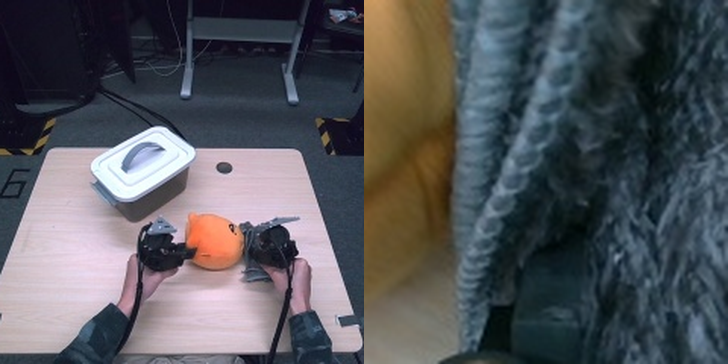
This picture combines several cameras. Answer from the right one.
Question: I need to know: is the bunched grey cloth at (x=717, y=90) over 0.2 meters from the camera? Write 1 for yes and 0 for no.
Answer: 0

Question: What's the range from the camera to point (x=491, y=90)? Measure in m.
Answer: 0.087

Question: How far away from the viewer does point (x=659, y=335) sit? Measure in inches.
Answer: 3.4

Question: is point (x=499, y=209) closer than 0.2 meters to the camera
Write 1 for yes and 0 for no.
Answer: 1

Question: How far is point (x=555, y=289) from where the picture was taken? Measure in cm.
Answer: 8.0

